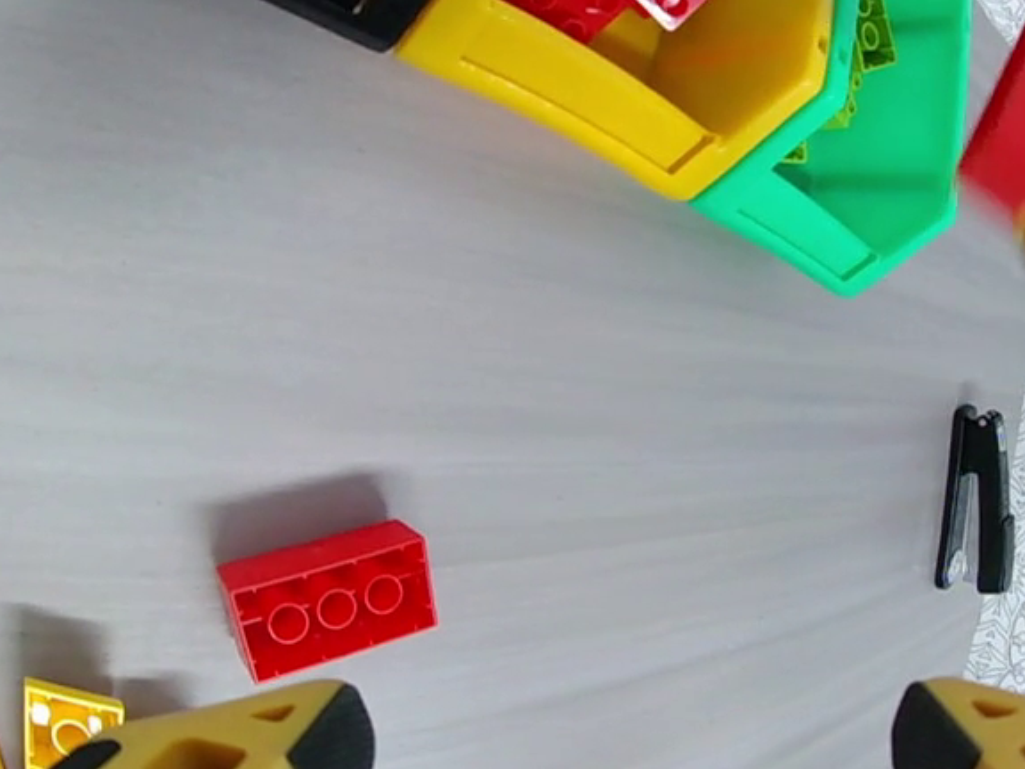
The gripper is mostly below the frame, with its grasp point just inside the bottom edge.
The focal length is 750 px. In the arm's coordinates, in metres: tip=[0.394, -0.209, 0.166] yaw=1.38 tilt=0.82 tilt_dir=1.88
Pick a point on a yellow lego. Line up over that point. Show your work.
Yellow lego: pixel (63, 716)
Spot straight below the gripper: (257, 495)
Gap right in the image ≈ -0.078 m
Gap up in the image ≈ -0.052 m
Image right, in the arm's axes = (cos(yaw), sin(yaw)) = (cos(1.38), sin(1.38)) = (0.190, 0.982)
Image up, in the arm's axes = (-sin(yaw), cos(yaw)) = (-0.982, 0.190)
Move = gap right × image right + gap up × image up = -0.078 × (0.190, 0.982) + (-0.052) × (-0.982, 0.190) = (0.036, -0.086) m
Target = tip + move = (0.394, -0.209) + (0.036, -0.086) = (0.430, -0.295) m
Distance to move = √(0.036² + (-0.086)²) = 0.093 m
Already lined up (within 0.02 m)? 0.093 ≥ 0.02, so no
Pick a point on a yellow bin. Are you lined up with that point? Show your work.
Yellow bin: pixel (468, 36)
Spot straight below the gripper: (257, 495)
Gap right in the image ≈ 0.045 m
Gap up in the image ≈ 0.127 m
Image right, in the arm's axes = (cos(yaw), sin(yaw)) = (cos(1.38), sin(1.38)) = (0.190, 0.982)
Image up, in the arm's axes = (-sin(yaw), cos(yaw)) = (-0.982, 0.190)
Move = gap right × image right + gap up × image up = 0.045 × (0.190, 0.982) + 0.127 × (-0.982, 0.190) = (-0.116, 0.068) m
Target = tip + move = (0.394, -0.209) + (-0.116, 0.068) = (0.278, -0.141) m
Distance to move = √((-0.116)² + 0.068²) = 0.134 m
Lined up (within 0.02 m)? 0.134 ≥ 0.02, so no
